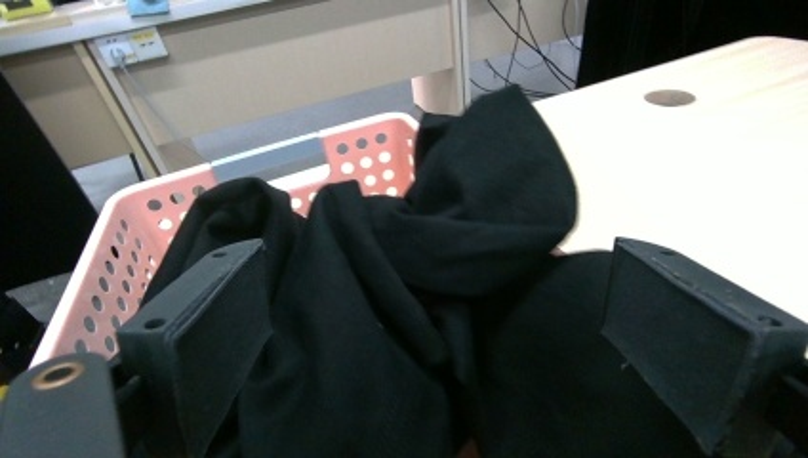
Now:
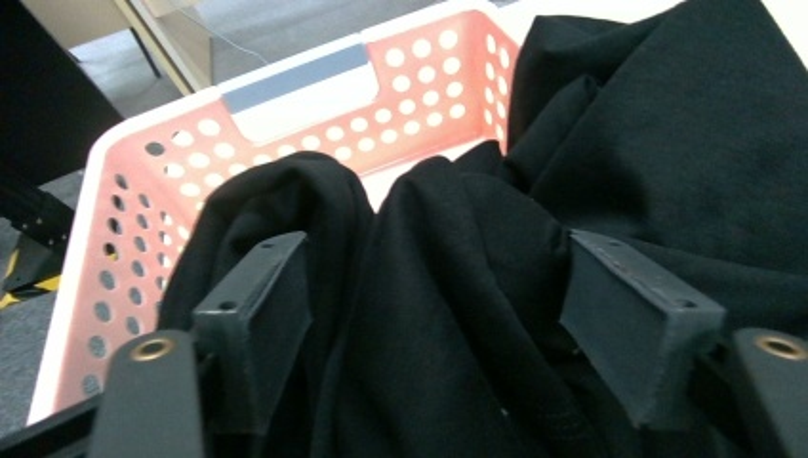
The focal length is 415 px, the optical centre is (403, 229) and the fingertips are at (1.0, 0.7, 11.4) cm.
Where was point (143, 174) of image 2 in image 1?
[141, 224]
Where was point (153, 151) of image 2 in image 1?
[152, 207]
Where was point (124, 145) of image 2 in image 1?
[131, 199]
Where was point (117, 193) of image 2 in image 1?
[120, 231]
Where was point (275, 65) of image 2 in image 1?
[254, 150]
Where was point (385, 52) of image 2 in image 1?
[335, 144]
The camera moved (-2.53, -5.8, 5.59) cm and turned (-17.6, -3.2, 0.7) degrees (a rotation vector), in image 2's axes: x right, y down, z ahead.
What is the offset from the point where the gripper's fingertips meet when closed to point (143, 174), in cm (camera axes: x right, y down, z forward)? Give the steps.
In image 1: (141, 224)
Lens distortion: small
With the camera's turn undone = (141, 224) rotated by (17.6, 3.2, -0.7) degrees = (159, 97)
Parallax in y = 97 - 174 = -77 px
Pixels from centre = 97 - 229 = -132 px
Depth = (focal length · move down - pixels from centre · move ahead) / parallax = (415 · (-5.8) - (-132) · 5.59) / (-77) = (-2407 - (-737.88)) / (-77) = -1669.12 / (-77) = 21.7 cm
Right of the camera = (x - centre x) · depth / focal length = (143 - 403) · 21.7 / 415 = -13.6 cm
Down from the camera = (y - centre y) · depth / focal length = (174 - 229) · 21.7 / 415 = -2.9 cm
Offset = (right, down, depth) - fingertips = (-13.6, -2.9, 21.7) - (1.0, 0.7, 11.4) = (-14.6, -3.6, 10.3) cm
Between the fingers? no
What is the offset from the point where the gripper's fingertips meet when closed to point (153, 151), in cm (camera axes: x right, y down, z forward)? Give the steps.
In image 1: (152, 207)
Lens distortion: small
With the camera's turn undone = (152, 207) rotated by (17.6, 3.2, -0.7) degrees = (167, 79)
Parallax in y = 79 - 151 = -72 px
Pixels from centre = 79 - 229 = -150 px
Depth = (focal length · move down - pixels from centre · move ahead) / parallax = (415 · (-5.8) - (-150) · 5.59) / (-72) = (-2407 - (-838.5)) / (-72) = -1568.5 / (-72) = 21.8 cm
Right of the camera ≈ -13.3 cm
Down from the camera ≈ -4.1 cm
Offset = (right, down, depth) - fingertips = (-13.3, -4.1, 21.8) - (1.0, 0.7, 11.4) = (-14.3, -4.8, 10.4) cm
Between the fingers? no
